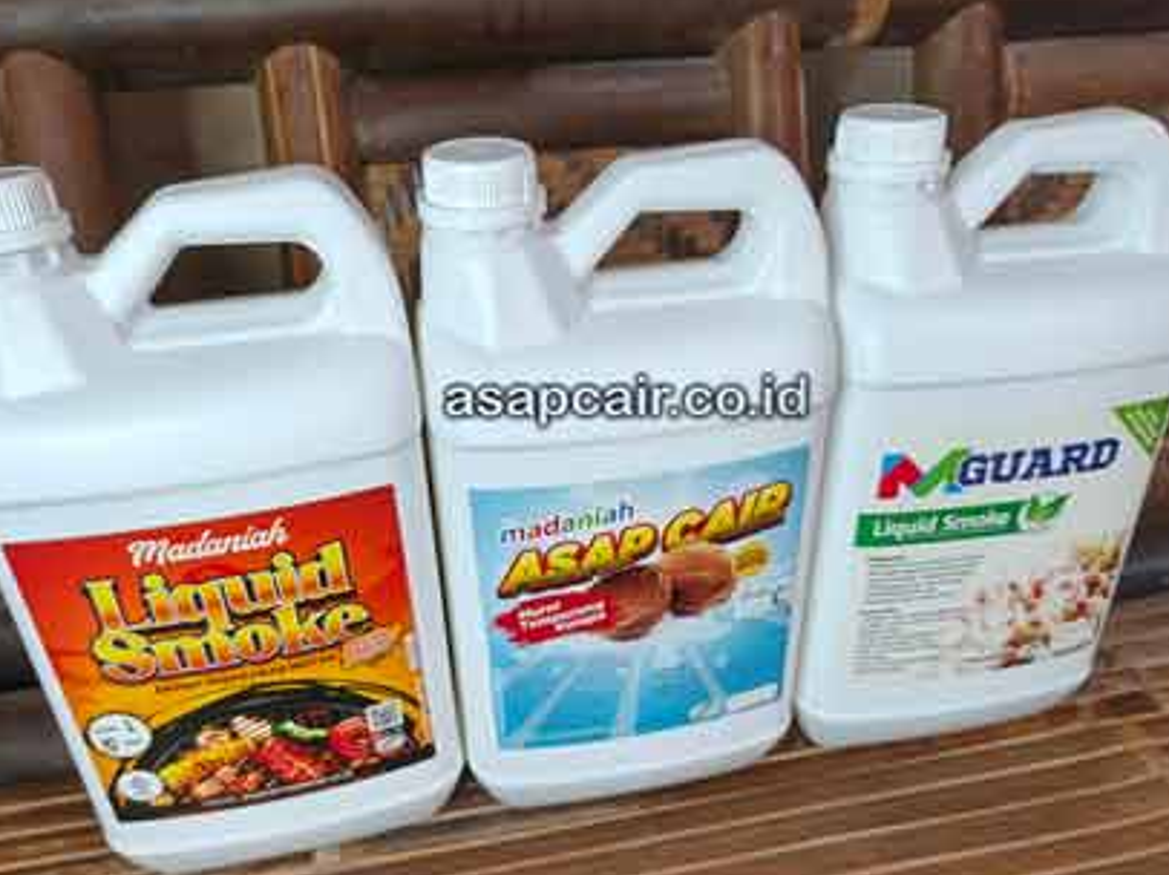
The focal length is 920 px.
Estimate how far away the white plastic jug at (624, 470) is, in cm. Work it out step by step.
Edge pixels: (629, 152), (624, 792)
Physical span ≈ 31.1 cm
Span in pixels = sqrt((629 - 624)^2 + (792 - 152)^2) = 640 px
Distance = focal length * physical span / span in pixels = 920 * 31.1 / 640 = 44.7 cm
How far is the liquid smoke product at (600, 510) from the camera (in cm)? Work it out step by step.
Edge pixels: (626, 154), (626, 793)
Physical span ≈ 31.1 cm
Span in pixels = 793 - 154 = 639 px
Distance = focal length * physical span / span in pixels = 920 * 31.1 / 639 = 44.8 cm
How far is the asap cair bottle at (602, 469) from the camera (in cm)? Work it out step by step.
Edge pixels: (627, 153), (627, 792)
Physical span ≈ 31.1 cm
Span in pixels = 792 - 153 = 639 px
Distance = focal length * physical span / span in pixels = 920 * 31.1 / 639 = 44.8 cm
